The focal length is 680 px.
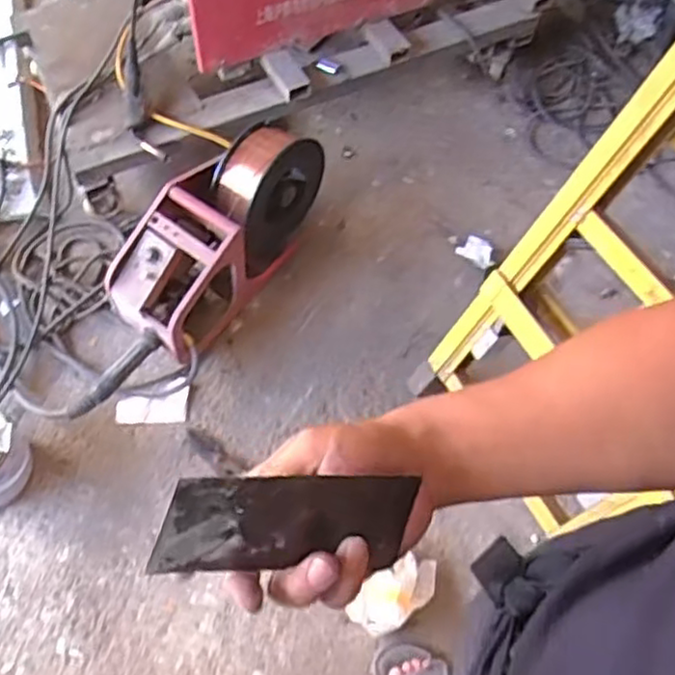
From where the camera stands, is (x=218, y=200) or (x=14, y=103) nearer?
(x=218, y=200)

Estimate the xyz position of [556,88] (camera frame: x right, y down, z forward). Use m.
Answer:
(0.626, -0.722, 1.969)

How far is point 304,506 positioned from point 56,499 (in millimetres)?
1136

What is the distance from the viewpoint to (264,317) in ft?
5.142

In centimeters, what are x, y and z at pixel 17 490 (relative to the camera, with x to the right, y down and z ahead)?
(-64.0, 30.5, 132.9)

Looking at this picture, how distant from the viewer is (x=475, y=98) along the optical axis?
1999mm

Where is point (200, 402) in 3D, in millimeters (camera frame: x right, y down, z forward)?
(-295, 135, 1437)

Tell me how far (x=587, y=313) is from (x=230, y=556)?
1.386 m

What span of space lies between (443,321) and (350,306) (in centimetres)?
20.7

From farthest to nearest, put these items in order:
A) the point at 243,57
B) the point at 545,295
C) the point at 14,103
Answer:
the point at 14,103, the point at 243,57, the point at 545,295

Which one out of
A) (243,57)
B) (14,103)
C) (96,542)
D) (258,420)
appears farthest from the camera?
(14,103)

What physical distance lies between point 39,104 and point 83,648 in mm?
1382

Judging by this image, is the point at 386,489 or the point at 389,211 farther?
the point at 389,211

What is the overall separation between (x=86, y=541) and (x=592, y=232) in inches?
40.54

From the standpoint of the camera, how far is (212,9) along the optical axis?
1.433 meters

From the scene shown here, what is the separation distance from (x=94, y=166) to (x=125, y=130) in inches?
4.59

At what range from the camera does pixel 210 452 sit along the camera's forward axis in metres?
1.391

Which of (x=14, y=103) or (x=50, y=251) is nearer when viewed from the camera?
(x=50, y=251)

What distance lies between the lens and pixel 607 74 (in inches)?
81.51

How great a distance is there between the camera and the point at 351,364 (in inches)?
59.59

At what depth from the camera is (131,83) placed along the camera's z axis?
1.529 metres

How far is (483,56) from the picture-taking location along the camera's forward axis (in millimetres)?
1862

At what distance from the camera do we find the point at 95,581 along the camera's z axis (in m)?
1.273
